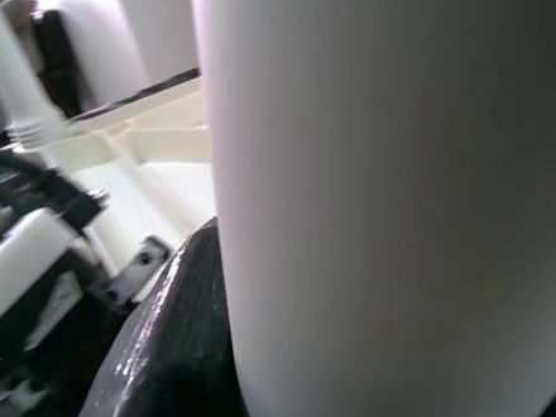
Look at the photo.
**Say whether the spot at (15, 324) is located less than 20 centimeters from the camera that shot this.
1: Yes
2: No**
1

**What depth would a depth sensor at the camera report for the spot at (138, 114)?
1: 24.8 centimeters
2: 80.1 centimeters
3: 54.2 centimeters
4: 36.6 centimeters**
3

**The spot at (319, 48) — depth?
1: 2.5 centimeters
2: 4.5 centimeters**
2

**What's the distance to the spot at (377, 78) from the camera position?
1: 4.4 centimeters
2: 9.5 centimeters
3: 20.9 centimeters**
1

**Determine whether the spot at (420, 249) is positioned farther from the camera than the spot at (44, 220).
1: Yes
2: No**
2

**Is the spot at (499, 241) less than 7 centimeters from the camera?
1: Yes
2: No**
1

